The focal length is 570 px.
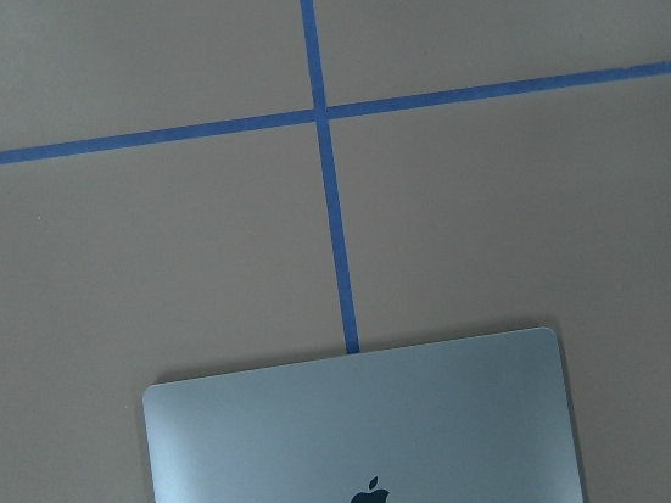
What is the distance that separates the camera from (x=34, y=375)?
41.9cm

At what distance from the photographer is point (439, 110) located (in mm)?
429

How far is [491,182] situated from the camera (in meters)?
0.43

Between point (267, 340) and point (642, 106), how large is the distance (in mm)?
335

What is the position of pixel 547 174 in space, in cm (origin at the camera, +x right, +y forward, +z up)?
(16.0, 42.8, 5.8)

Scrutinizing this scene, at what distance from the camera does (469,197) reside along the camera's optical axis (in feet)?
1.40

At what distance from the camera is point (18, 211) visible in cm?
42.3

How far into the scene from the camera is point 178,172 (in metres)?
0.43

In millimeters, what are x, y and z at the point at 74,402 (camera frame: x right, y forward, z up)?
(-193, 419, -112)

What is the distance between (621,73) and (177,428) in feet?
1.40

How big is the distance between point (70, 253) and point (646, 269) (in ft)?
1.42

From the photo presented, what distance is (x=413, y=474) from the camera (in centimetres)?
41.2

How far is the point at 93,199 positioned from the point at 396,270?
0.23 meters

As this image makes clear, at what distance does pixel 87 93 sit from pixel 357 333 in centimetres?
27.4

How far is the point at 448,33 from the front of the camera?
1.411 ft

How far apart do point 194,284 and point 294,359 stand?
9.4 centimetres

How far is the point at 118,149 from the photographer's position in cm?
42.6

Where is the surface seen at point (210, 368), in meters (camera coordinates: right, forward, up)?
(-0.093, 0.421, -0.087)
